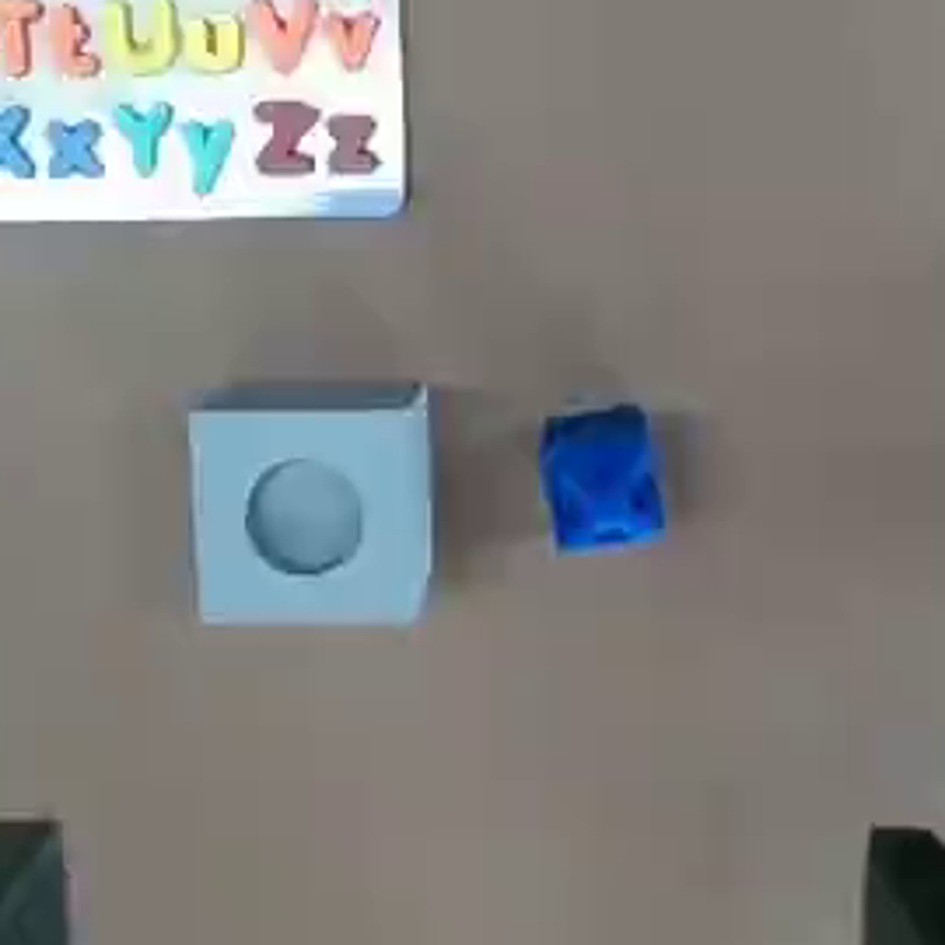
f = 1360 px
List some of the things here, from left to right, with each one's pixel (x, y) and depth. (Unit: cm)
light blue block: [313, 505], 56.8 cm
blue cube: [600, 467], 56.1 cm

